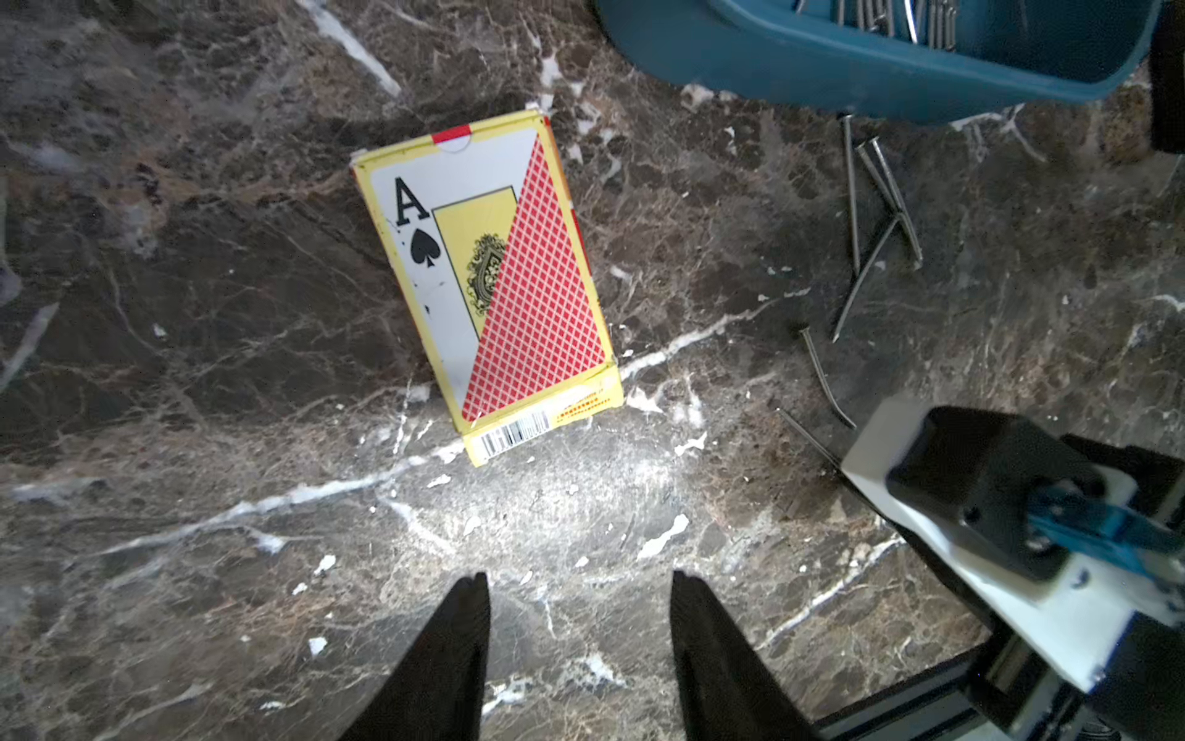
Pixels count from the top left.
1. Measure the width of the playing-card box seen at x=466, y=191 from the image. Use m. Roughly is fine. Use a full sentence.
The playing-card box seen at x=466, y=191 is roughly 0.06 meters across.
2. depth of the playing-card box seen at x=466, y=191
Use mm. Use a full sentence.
The camera is separated from the playing-card box seen at x=466, y=191 by 140 millimeters.
